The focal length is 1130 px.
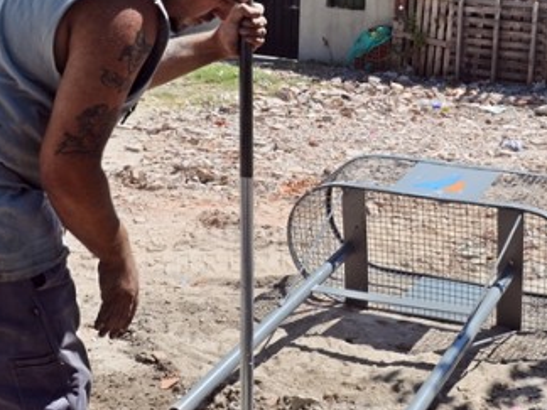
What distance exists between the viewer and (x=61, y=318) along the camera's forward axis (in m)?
2.50

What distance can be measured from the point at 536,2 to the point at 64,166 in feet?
34.8

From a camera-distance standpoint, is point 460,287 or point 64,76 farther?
point 460,287

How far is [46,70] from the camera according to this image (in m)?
2.26

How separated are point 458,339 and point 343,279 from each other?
1.12m

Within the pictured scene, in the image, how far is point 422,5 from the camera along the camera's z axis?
42.6ft

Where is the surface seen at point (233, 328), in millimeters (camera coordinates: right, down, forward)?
(-165, 530, 4968)

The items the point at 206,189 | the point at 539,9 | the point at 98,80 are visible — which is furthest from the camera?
the point at 539,9

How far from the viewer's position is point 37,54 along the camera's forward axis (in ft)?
7.37

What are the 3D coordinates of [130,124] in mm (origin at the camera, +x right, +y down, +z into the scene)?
(-1201, -695, 9982)

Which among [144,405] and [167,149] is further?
[167,149]

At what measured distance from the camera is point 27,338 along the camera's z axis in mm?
2435

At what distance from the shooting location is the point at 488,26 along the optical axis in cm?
1244

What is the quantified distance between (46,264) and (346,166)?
3076 millimetres

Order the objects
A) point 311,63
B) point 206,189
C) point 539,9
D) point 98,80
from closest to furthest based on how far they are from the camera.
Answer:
point 98,80, point 206,189, point 539,9, point 311,63

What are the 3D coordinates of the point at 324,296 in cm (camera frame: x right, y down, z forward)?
(24, 41, 518)

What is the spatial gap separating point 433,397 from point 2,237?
2.03 m

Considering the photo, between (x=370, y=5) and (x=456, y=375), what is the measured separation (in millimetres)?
9859

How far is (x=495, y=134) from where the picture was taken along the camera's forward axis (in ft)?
32.3

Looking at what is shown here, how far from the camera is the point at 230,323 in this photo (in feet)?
16.5

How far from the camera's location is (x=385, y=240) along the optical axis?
21.2 ft

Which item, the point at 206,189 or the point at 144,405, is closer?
the point at 144,405

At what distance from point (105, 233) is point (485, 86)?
10.2 m
